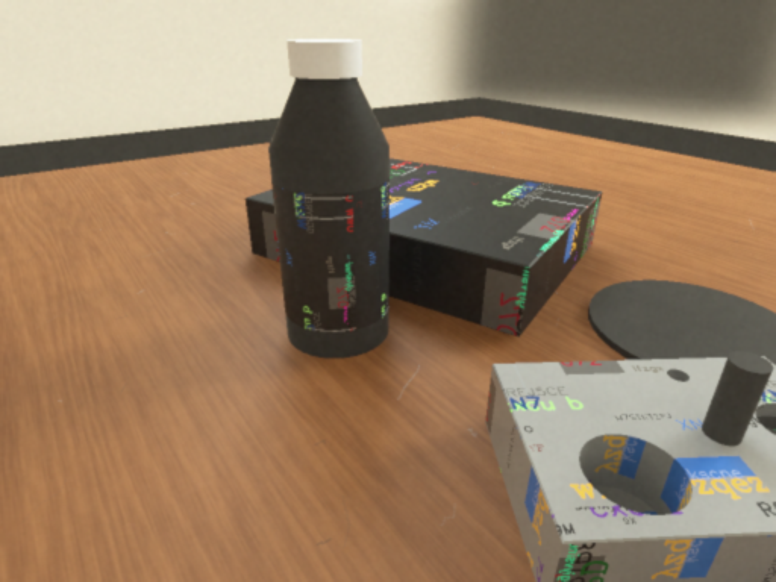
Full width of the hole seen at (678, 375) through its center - 8 millimeters
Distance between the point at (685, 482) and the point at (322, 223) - 157 millimeters
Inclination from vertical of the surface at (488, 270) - 0°
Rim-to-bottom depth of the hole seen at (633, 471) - 23 millimeters
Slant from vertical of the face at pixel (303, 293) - 0°
